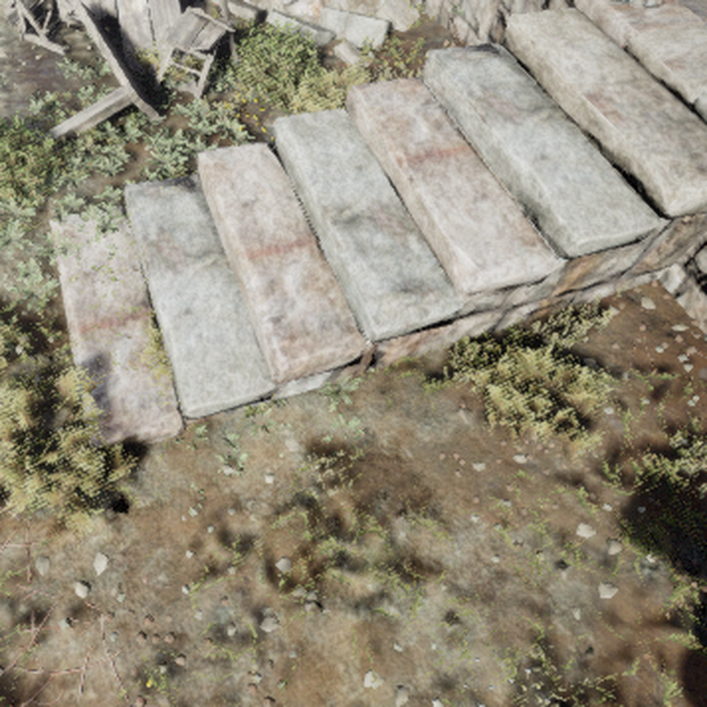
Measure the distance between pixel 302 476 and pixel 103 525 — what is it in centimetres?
154

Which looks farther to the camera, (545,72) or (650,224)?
(545,72)

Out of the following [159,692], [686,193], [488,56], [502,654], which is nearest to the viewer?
[159,692]

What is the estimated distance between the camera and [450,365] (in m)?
5.63

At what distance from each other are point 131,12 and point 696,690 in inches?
319

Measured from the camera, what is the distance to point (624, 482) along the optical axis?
5256 millimetres

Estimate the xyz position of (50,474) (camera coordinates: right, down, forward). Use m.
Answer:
(-2.34, 0.93, 4.66)

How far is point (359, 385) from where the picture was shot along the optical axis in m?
5.45

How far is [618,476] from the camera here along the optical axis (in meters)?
5.27

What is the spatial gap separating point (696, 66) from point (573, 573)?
4108mm

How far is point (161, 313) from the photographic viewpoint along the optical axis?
5.04m

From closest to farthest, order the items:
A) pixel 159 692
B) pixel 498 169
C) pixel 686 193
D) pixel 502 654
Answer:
1. pixel 159 692
2. pixel 502 654
3. pixel 686 193
4. pixel 498 169

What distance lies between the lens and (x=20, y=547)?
4.47 meters

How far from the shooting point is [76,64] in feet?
22.1

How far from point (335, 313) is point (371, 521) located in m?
1.57

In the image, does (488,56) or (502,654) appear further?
(488,56)

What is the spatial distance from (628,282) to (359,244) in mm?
2484

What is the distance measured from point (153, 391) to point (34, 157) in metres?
2.65

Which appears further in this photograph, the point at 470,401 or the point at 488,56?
the point at 488,56

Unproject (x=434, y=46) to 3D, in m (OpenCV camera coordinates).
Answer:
(0.96, -3.80, 7.74)

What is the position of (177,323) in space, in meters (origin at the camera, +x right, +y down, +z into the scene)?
(-1.46, -0.25, 5.01)

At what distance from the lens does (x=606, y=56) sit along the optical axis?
5.74m

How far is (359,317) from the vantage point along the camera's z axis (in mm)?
5051
